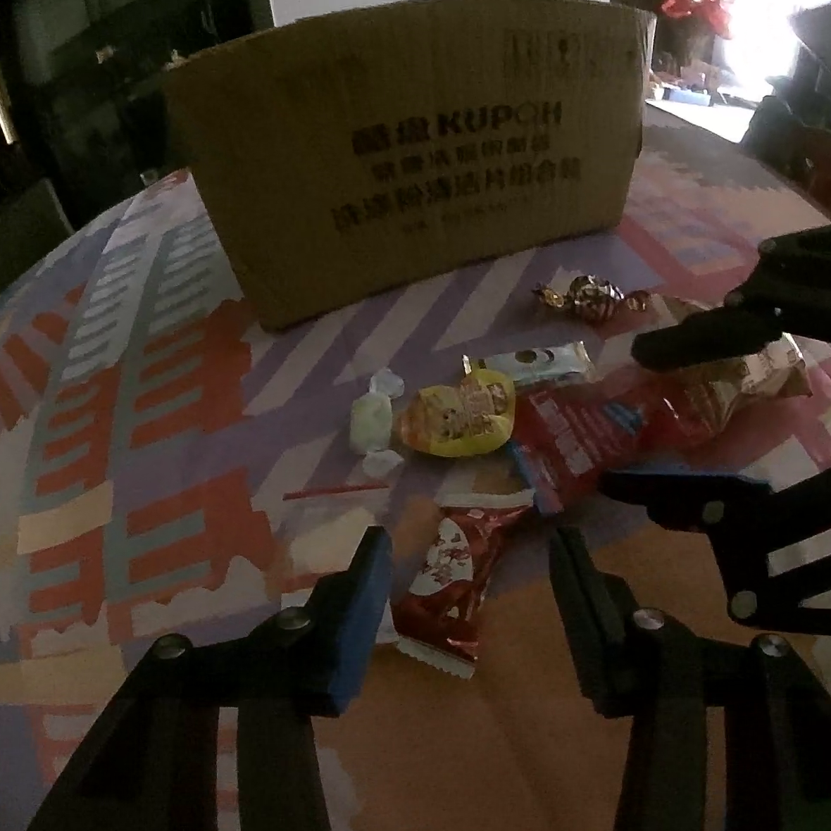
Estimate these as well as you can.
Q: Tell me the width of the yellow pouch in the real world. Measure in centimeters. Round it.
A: For the yellow pouch, the width is 3 cm.
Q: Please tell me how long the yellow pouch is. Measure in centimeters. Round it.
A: Judging from the image, the yellow pouch is about 5 cm long.
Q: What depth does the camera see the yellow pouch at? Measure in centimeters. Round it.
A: From the viewpoint of this photo, the yellow pouch is 16 cm away.
